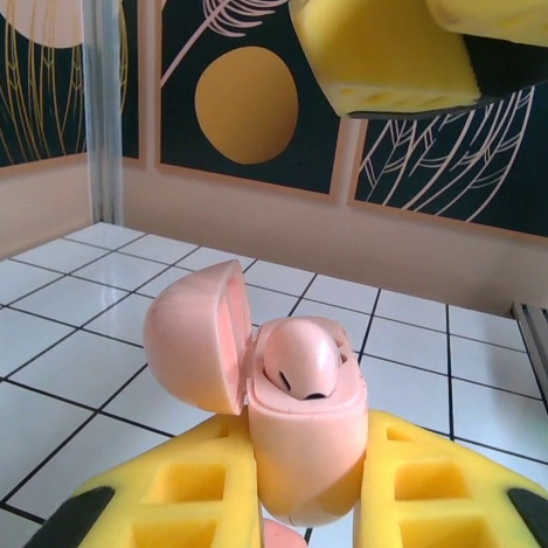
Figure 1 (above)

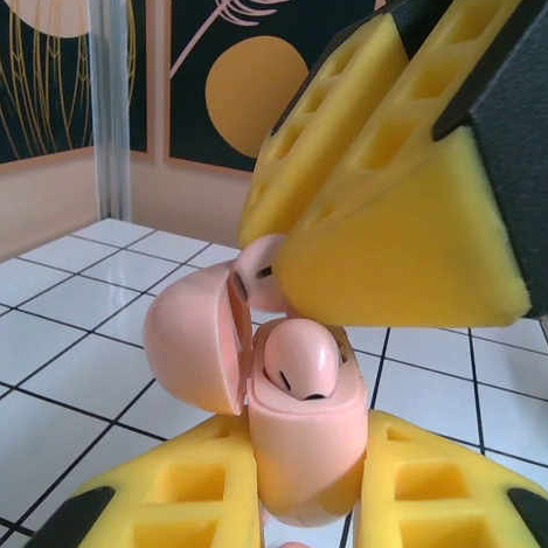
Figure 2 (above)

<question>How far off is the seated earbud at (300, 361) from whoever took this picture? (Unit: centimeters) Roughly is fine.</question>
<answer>Roughly 7 cm.</answer>
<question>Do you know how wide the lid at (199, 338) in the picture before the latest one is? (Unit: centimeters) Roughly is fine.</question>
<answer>Roughly 2 cm.</answer>
